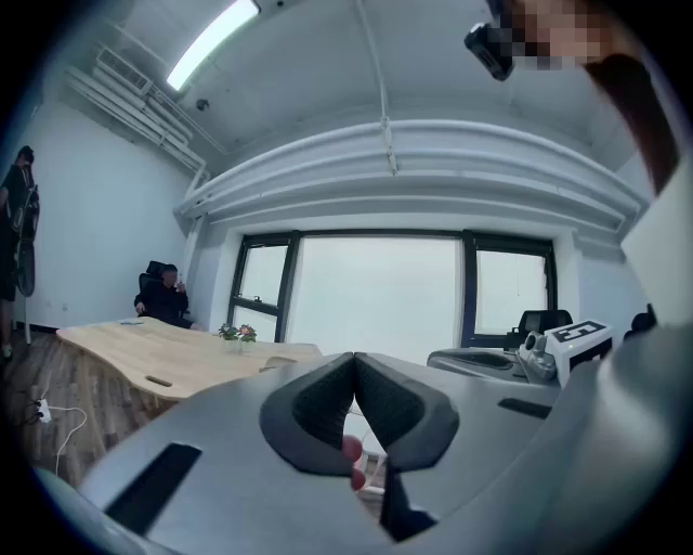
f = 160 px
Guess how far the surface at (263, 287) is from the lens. Its depth is about 1.81 meters.
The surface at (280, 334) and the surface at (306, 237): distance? My estimate is 1.05 meters.
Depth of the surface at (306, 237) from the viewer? Looks like 1.72 meters.
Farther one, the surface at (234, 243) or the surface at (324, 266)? The surface at (234, 243) is deeper.
